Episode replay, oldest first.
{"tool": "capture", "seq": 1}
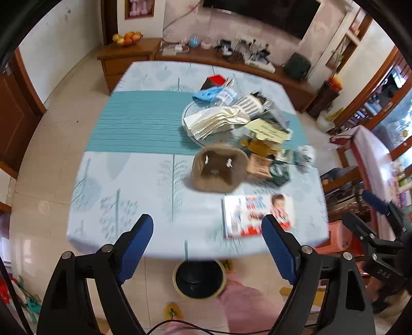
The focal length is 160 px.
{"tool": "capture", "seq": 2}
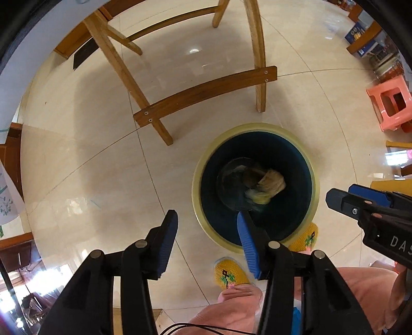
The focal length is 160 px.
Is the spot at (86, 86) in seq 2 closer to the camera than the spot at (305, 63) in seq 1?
yep

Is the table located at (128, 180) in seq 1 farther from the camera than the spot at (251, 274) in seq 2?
nope

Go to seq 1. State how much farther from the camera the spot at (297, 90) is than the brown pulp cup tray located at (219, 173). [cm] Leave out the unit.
104.4

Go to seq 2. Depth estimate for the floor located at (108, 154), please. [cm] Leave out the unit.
55.5

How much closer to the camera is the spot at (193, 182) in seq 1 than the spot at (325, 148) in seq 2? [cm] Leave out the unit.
14.9

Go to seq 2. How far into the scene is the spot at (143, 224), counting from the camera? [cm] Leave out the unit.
53.7

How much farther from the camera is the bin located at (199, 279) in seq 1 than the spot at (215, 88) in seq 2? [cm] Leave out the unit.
44.1

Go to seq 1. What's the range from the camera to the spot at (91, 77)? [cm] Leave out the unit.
136.0

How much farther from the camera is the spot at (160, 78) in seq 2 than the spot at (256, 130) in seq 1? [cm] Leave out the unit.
18.1

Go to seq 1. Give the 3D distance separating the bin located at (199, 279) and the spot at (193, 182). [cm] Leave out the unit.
77.7

